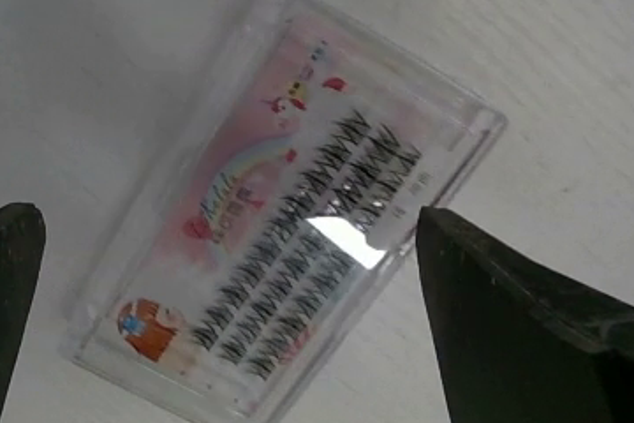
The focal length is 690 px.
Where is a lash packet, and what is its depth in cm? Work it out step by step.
Position in the image: (270, 224)
Endpoints: (163, 160), (379, 290)
Apparent size = √((379 − 163)² + (290 − 160)²) = 252 px
True size ≈ 6.7 cm
Depth = focal length × true size / apparent size = 690 × 6.7 / 252 = 18.3 cm
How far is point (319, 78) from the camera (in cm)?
16.6
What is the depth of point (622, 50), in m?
0.159
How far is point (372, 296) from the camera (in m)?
0.186
